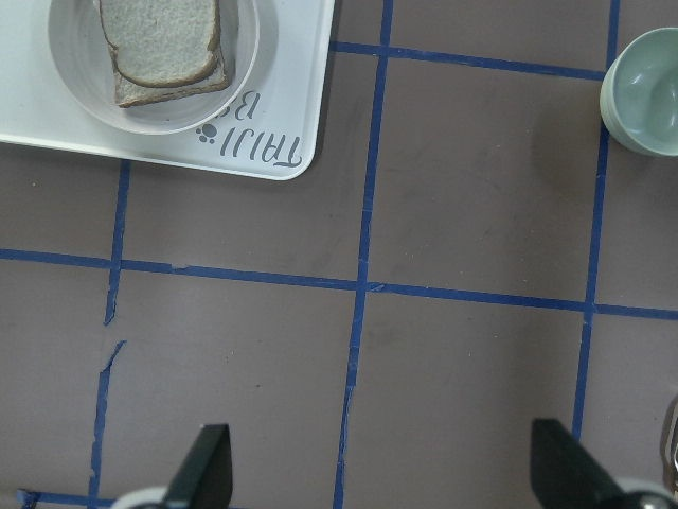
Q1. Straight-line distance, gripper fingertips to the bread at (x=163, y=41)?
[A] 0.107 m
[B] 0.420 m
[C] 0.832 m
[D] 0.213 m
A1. [B]

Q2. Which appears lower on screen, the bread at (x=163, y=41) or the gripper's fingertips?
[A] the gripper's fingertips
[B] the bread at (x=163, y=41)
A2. [A]

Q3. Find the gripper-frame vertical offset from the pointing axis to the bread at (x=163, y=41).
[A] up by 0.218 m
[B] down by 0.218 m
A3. [A]

